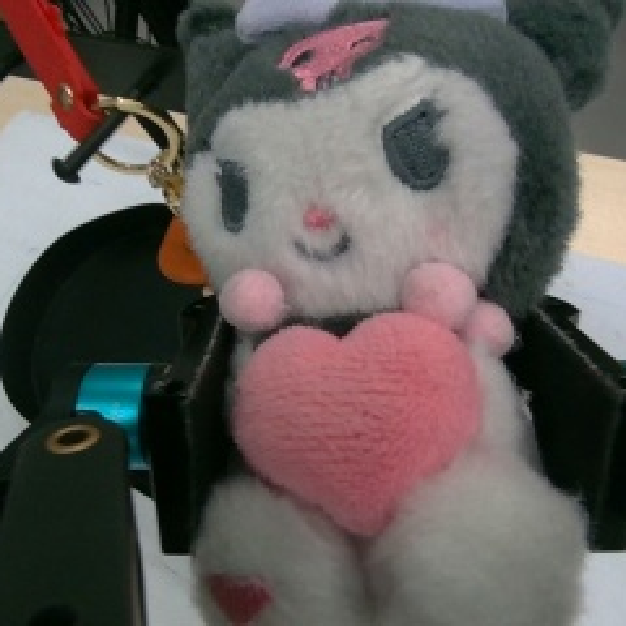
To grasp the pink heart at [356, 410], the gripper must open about 0.028m.
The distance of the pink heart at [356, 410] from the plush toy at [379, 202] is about 0.029m.
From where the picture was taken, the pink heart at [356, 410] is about 0.066m away.
